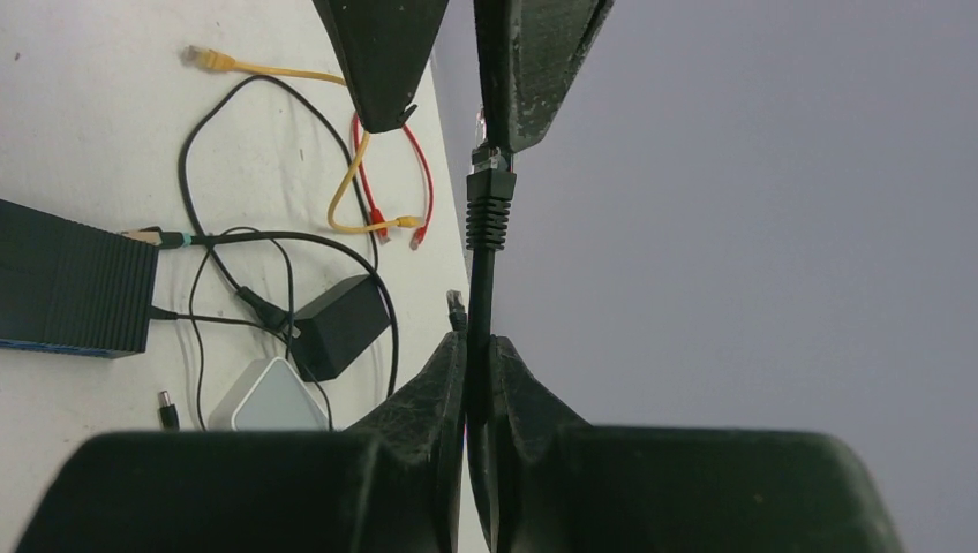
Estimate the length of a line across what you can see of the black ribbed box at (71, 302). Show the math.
Actual span: about 6.7 cm
Opposite edges: (67, 352), (79, 224)
Apparent span = sqrt((79 - 67)^2 + (352 - 224)^2) = 129 px
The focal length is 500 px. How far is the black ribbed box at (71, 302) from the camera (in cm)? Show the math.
Depth = focal length * actual span / apparent span = 500 * 6.7 / 129 = 26.0 cm
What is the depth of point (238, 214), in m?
0.396
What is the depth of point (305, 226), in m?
0.468
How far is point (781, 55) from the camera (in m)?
0.650
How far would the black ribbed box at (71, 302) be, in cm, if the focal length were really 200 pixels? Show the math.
Depth = focal length * actual span / apparent span = 200 * 6.7 / 129 = 10.4 cm
